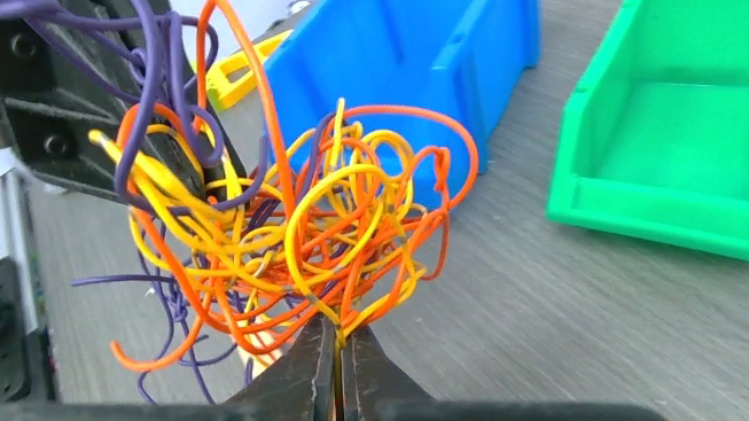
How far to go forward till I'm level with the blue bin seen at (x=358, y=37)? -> 14.1 inches
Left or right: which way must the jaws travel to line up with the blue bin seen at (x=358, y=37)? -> right
